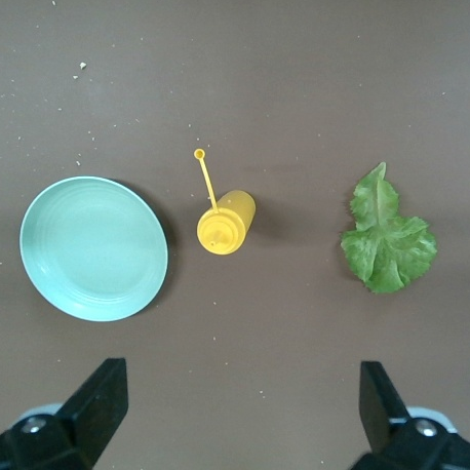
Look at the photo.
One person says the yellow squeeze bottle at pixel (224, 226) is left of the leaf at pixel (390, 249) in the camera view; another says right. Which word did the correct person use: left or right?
Left
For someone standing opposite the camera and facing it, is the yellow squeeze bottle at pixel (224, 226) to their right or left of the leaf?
Right
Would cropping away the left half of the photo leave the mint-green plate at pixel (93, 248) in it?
No
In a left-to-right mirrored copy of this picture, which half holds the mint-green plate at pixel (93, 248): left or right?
Right
